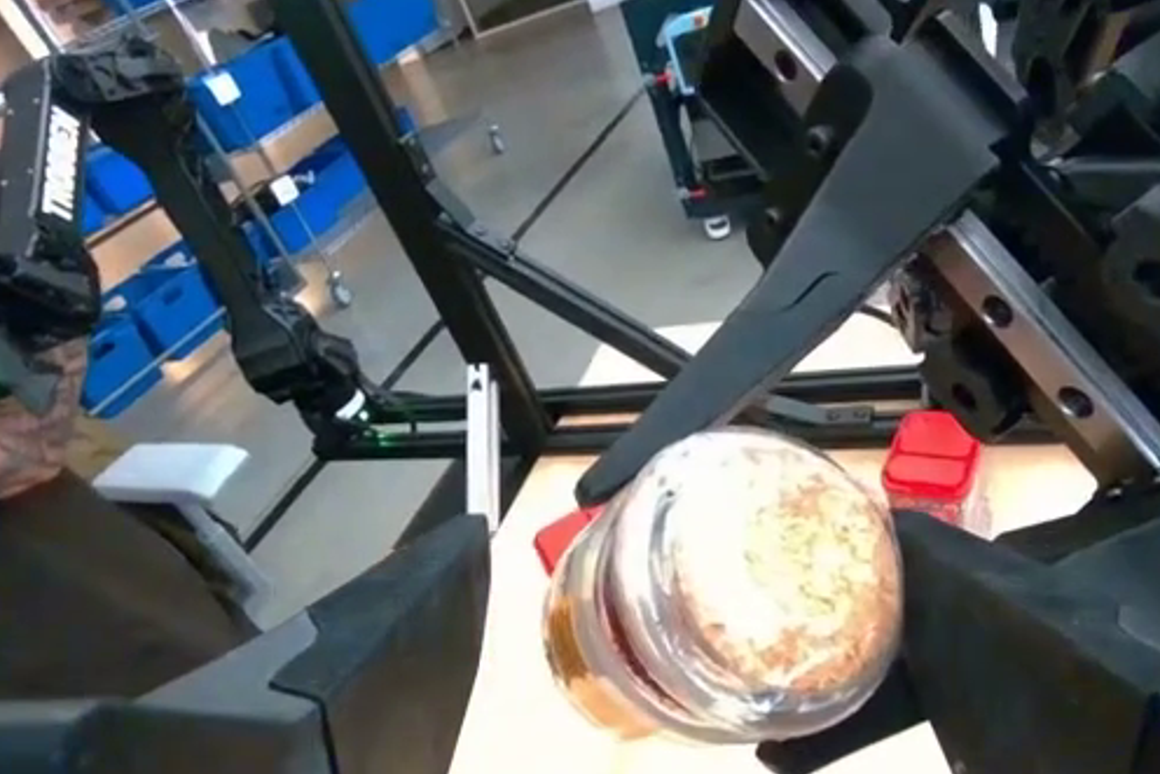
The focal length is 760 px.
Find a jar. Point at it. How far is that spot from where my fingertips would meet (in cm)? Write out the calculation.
Where the fingertips would meet: at (685, 538), depth ≈ 10.9 cm
Jar: at (721, 611), depth ≈ 8.6 cm
Ahead = object depth − fingertip depth = 8.6 − 10.9 = -2.3 cm
Right of the fingertips ≈ 0.2 cm
Down from the fingertips ≈ 0.5 cm
Total distance = √(ahead² + right² + down²) = √((-2.3)² + 0.2² + 0.5²) = 2.4 cm
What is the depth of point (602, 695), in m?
0.102
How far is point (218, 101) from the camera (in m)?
3.077
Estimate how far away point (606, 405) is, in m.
0.683
